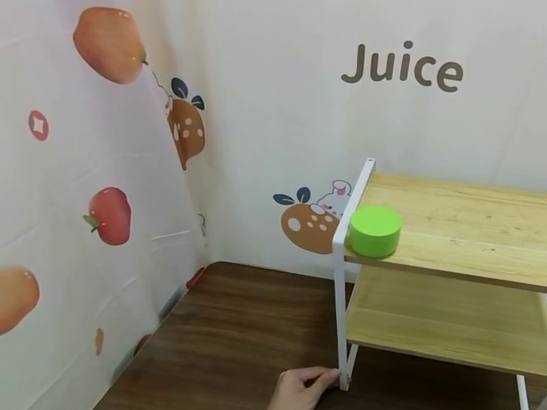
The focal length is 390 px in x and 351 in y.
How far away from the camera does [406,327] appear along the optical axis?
50.1 centimetres

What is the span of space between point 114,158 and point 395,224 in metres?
0.424

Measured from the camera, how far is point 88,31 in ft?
1.752

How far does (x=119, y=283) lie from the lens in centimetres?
67.4

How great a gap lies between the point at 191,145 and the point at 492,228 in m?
0.541

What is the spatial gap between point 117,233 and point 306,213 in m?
0.298

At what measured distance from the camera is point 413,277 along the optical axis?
23.12 inches

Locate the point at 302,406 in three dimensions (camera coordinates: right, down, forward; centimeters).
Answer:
(3.9, 31.2, 52.3)

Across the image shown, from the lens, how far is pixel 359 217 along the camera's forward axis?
0.403 m

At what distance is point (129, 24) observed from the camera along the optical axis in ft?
1.737

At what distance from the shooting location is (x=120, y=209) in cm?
64.9

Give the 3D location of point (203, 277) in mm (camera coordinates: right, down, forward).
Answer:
(-145, 175, 868)

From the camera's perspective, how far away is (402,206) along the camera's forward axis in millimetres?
462

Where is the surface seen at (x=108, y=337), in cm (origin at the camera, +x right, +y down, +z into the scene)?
(-25.3, 23.4, 66.3)

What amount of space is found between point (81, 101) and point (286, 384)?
0.495 meters

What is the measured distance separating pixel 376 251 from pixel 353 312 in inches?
7.90

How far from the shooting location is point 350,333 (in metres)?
0.511
